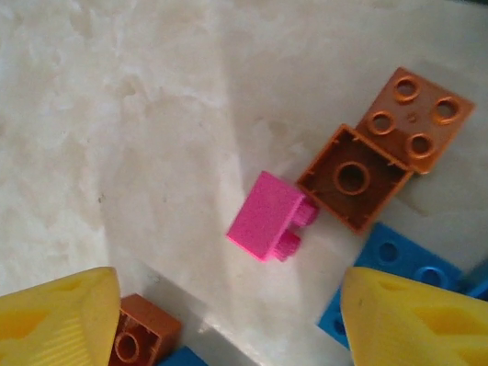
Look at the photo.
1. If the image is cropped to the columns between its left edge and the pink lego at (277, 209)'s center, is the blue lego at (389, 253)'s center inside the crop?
no
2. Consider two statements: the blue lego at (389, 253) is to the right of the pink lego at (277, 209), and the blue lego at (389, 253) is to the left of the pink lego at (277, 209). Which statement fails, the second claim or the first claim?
the second claim
